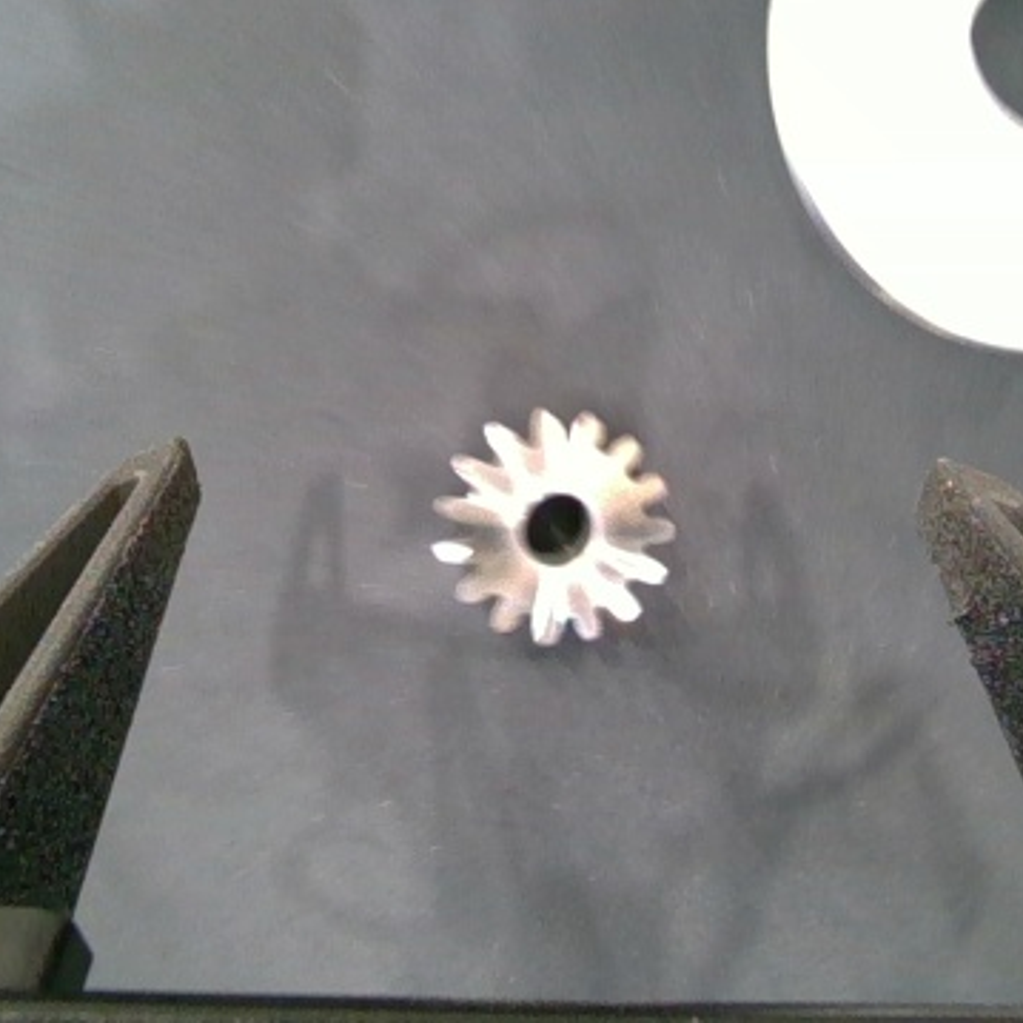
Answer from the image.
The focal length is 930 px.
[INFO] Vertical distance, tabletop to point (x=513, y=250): 0 cm.
